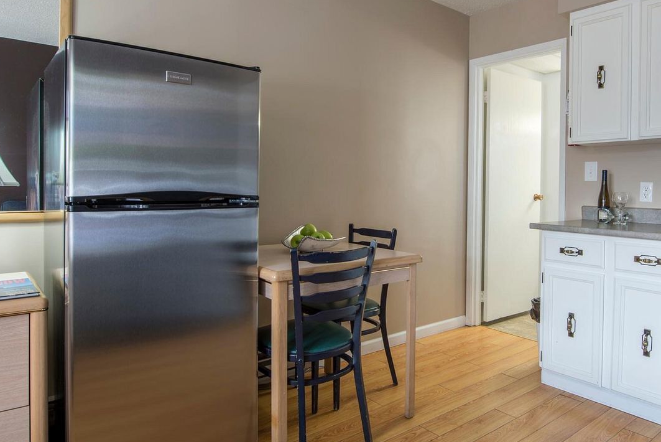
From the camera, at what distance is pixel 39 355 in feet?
5.82

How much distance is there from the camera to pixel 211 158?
1.93 metres

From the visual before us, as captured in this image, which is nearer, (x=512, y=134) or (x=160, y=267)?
(x=160, y=267)

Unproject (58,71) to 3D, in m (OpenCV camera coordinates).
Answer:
(-0.94, -0.53, 1.82)

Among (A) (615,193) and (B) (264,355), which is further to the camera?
(A) (615,193)

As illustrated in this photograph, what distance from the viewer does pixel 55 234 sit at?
1.92 m

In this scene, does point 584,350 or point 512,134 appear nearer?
point 584,350

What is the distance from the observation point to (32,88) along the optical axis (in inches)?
88.0

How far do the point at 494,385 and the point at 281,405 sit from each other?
4.56 ft

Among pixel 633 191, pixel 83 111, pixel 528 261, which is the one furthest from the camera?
pixel 528 261

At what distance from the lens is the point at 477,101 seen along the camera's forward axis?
3798 mm

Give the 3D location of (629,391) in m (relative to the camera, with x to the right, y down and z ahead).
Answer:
(1.54, 0.87, 2.32)

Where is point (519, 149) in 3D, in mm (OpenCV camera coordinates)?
(1705, -645, 4060)

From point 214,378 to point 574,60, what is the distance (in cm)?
265

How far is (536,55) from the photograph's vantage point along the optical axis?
3326 millimetres

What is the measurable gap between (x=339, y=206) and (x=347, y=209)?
0.23 ft

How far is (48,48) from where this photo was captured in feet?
7.41

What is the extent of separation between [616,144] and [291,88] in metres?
2.07

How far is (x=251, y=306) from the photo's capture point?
2.07 meters

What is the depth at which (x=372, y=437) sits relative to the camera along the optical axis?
226 centimetres

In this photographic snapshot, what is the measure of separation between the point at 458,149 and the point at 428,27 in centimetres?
99

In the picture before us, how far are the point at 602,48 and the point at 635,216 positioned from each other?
1045mm

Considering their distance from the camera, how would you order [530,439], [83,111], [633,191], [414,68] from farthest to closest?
[414,68] → [633,191] → [530,439] → [83,111]
